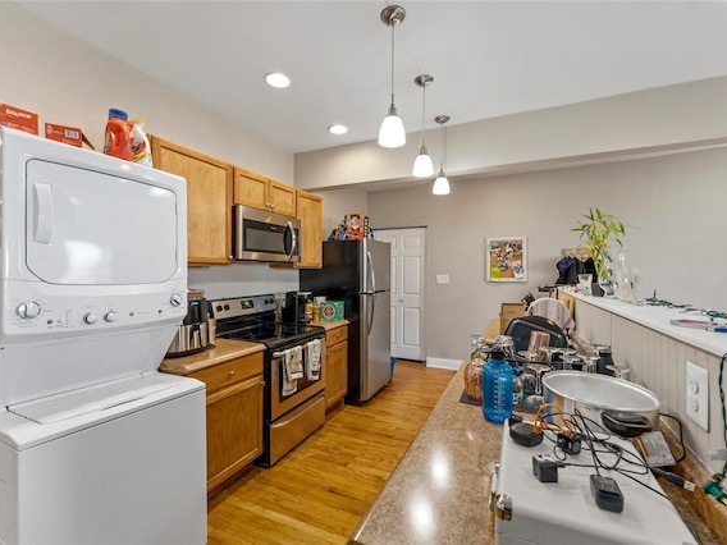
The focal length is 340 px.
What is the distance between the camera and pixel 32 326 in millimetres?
1114

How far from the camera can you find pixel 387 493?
2.50 ft

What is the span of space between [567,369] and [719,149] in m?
3.91

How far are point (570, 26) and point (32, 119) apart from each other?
251 cm

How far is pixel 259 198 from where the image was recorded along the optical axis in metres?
2.74

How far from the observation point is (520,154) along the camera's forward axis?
2.66 meters

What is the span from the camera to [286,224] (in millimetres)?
2931

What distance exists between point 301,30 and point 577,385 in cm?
204

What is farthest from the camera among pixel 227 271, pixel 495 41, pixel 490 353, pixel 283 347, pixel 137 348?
pixel 227 271

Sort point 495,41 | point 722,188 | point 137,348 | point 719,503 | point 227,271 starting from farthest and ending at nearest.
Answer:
point 722,188
point 227,271
point 495,41
point 137,348
point 719,503

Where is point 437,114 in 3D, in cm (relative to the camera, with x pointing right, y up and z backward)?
(59, 126, -268)

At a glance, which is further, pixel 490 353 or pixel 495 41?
pixel 495 41

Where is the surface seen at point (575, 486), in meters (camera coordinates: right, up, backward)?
(0.38, -0.38, -0.60)

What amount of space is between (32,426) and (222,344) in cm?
115

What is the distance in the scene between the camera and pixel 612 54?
1944 mm

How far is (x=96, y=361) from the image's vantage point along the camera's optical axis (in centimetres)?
137

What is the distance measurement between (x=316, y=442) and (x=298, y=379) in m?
0.57

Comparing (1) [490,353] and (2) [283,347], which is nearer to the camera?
(1) [490,353]

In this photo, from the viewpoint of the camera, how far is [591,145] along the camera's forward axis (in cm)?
245

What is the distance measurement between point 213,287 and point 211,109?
1.40m

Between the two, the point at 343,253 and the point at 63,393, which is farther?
the point at 343,253

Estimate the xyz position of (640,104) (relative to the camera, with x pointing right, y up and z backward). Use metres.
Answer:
(1.92, 1.17, -2.33)

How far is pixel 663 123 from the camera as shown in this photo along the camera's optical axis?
2.28m
